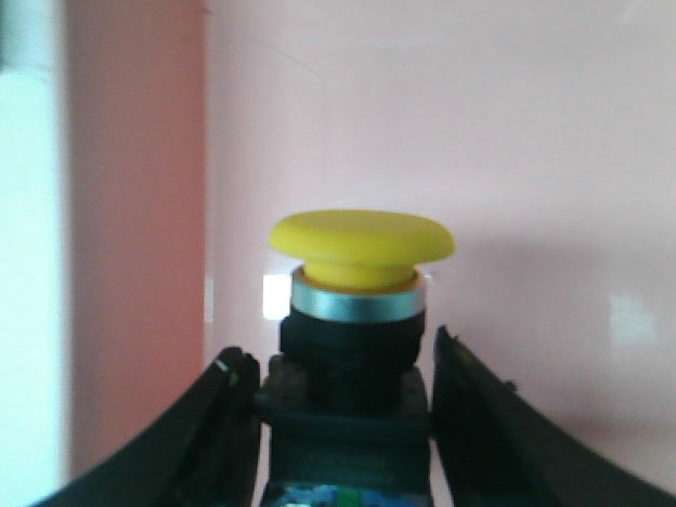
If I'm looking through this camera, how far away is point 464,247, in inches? approximately 9.9 inches
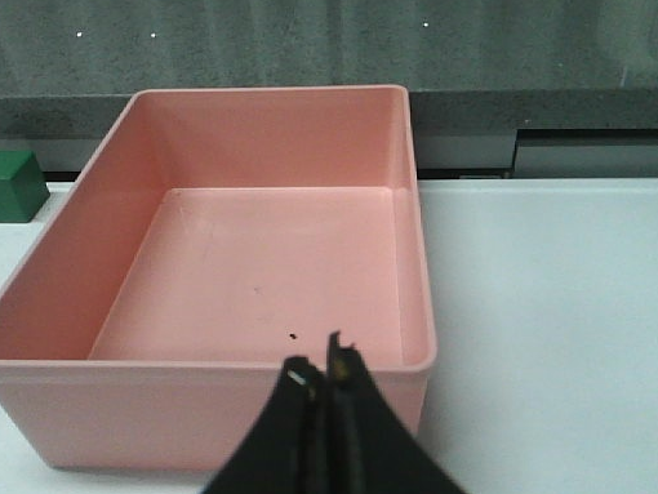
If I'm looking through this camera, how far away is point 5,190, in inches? approximately 21.9 inches
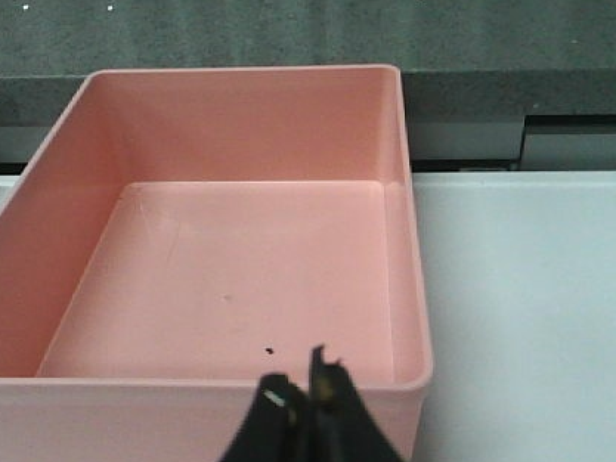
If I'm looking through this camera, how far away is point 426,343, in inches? approximately 12.4 inches
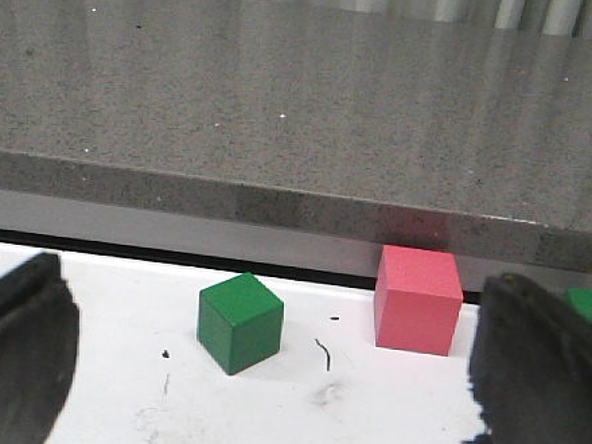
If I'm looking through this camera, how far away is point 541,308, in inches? approximately 3.8 inches
